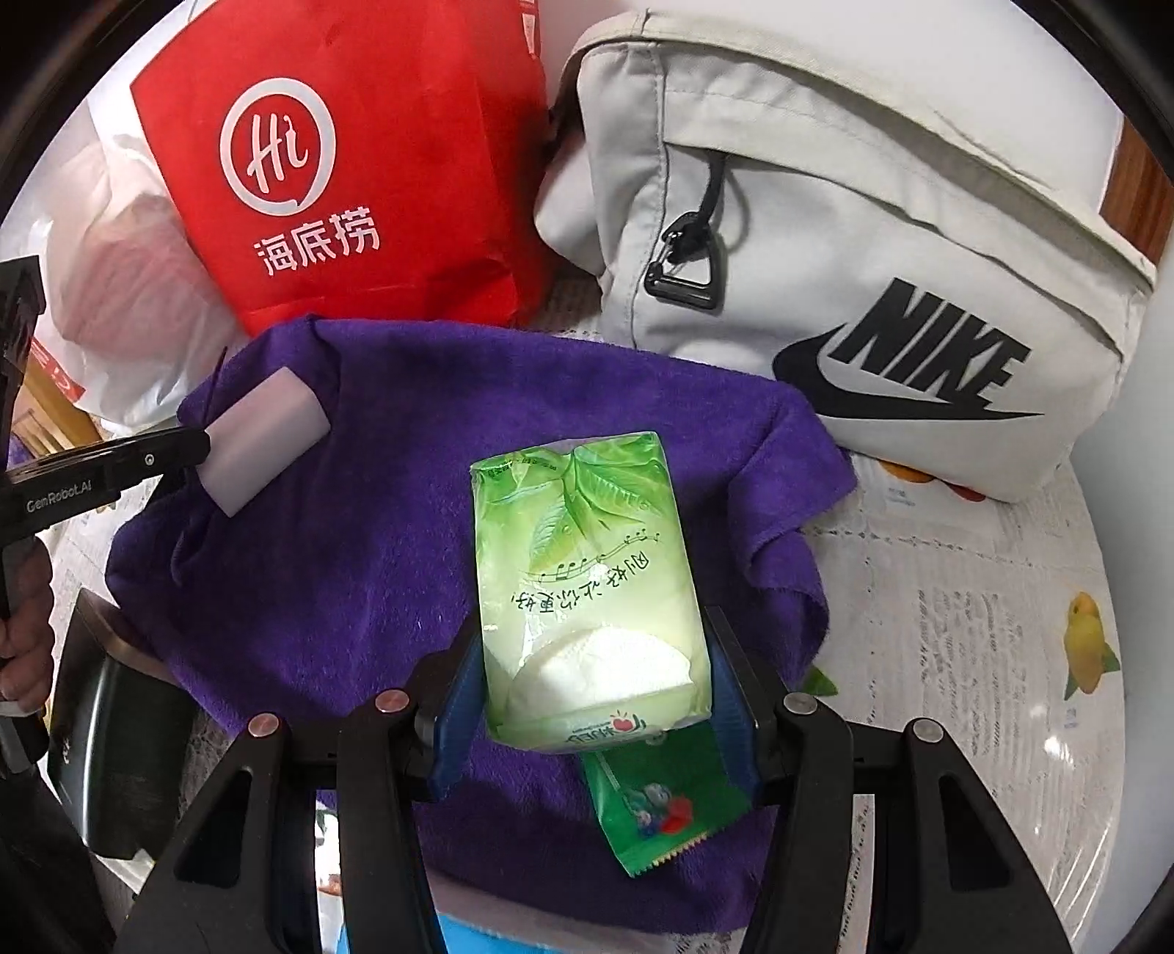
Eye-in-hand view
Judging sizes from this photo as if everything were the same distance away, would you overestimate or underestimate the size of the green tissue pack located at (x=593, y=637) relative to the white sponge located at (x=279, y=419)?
Overestimate.

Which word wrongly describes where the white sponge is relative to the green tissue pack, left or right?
Right.

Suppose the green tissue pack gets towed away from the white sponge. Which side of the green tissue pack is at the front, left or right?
Right.

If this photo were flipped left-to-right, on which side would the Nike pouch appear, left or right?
Left.

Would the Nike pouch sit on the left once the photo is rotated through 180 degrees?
Yes.

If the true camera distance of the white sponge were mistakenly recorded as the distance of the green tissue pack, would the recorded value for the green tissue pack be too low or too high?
Too high.

